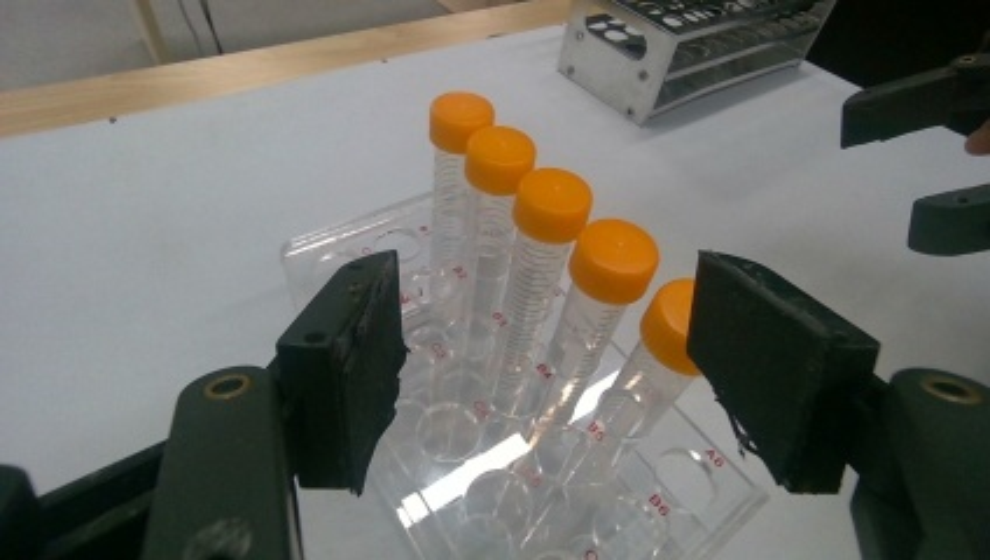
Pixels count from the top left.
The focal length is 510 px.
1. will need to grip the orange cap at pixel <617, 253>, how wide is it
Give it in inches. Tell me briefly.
Around 0.8 in across.
